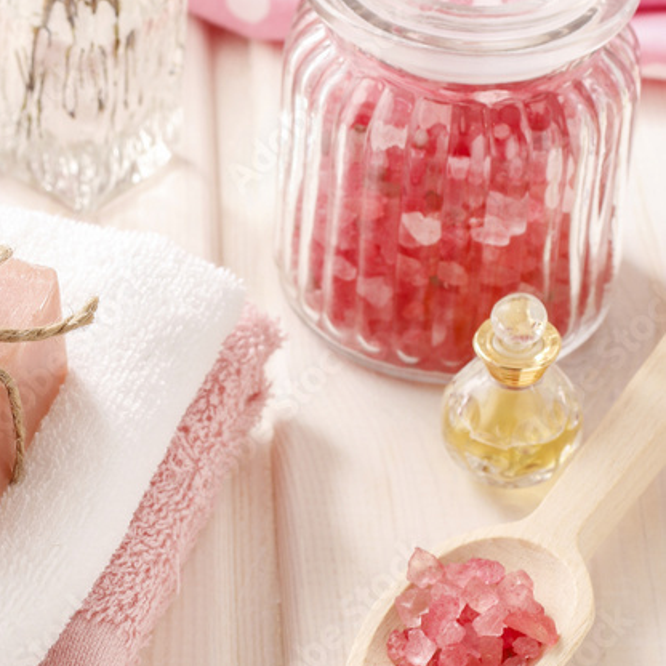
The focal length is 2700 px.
What's the depth to the glass jar with lid at [455, 100]? Answer in a sentence. -> The depth at the glass jar with lid at [455, 100] is 574 millimeters.
Point [40, 101] — depth? Tell me briefly. -> The distance between the lens and point [40, 101] is 659 millimeters.
Is the clear glass vase at [82, 36] nearer than 1000 millimeters to the camera or not? Write 1 for yes and 0 for no. -> 1
From where the camera sits, does point [348, 186] lie nearer than point [224, 146]? Write 1 for yes and 0 for no. -> 1
the depth at the small perfume bottle at [513, 399]? Answer in a sentence. -> Seen from the camera, the small perfume bottle at [513, 399] lies at a depth of 584 millimeters.
So how far is the clear glass vase at [82, 36] from the glass jar with lid at [455, 100]? Answer in a sentence. -> The straight-line distance between the clear glass vase at [82, 36] and the glass jar with lid at [455, 100] is 113 millimeters.
How far back from the lens is point [24, 343]? Tell me briefly. -> The depth of point [24, 343] is 540 millimeters.
